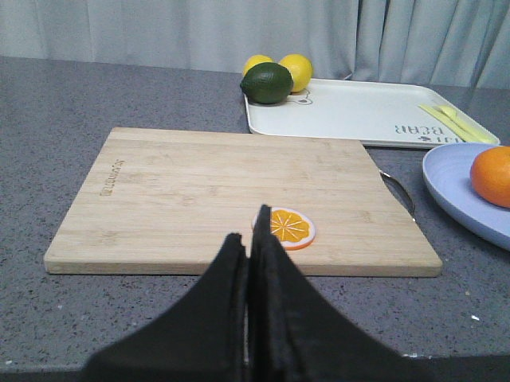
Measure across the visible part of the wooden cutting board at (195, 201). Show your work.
Actual size ~ 32.5 cm
Edges: (74, 201), (400, 203)
Size in pixels = sqrt((400 - 74)**2 + (203 - 201)**2) = 326 px
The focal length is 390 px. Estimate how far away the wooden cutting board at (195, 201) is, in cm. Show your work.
Distance from the camera = focal length * actual size / size in pixels = 390 * 32.5 / 326 = 38.9 cm
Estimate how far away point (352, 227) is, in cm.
37.2
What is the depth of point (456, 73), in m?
0.861
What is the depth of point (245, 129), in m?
0.574
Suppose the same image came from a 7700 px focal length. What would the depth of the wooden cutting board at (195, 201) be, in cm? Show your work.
Distance from the camera = focal length * actual size / size in pixels = 7700 * 32.5 / 326 = 767.6 cm
